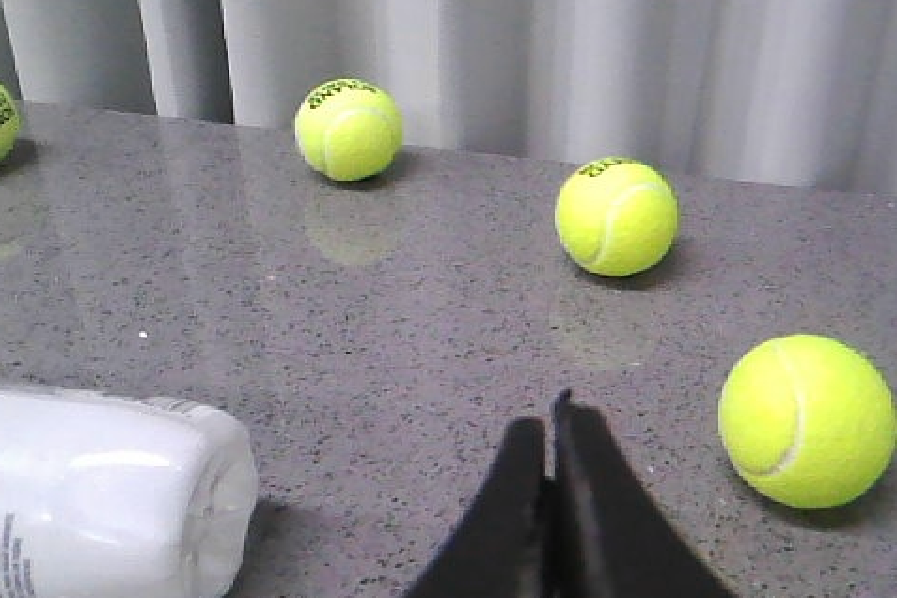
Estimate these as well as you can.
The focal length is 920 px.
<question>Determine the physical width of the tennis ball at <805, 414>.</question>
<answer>A gripper closing on the tennis ball at <805, 414> needs an opening of about 2.6 in.</answer>
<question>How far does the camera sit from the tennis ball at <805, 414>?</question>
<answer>From the lens, the tennis ball at <805, 414> is about 13.6 in away.</answer>
